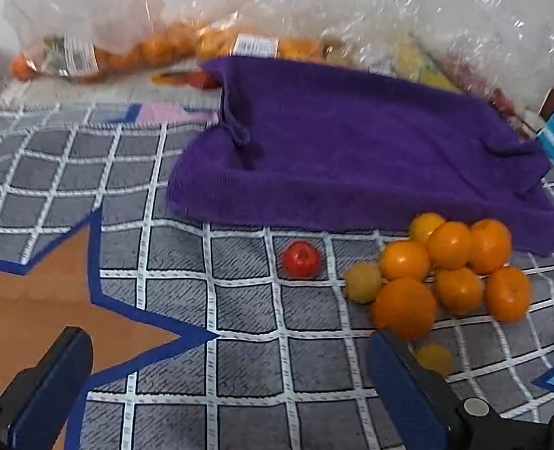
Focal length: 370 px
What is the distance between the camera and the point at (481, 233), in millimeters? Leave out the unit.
252
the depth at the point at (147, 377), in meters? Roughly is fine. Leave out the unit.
0.17
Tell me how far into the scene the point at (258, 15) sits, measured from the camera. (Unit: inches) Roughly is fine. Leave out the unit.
16
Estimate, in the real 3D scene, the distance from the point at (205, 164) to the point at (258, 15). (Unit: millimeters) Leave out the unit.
277
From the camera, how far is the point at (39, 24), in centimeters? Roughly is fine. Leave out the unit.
24
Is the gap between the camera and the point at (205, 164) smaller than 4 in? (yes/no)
no
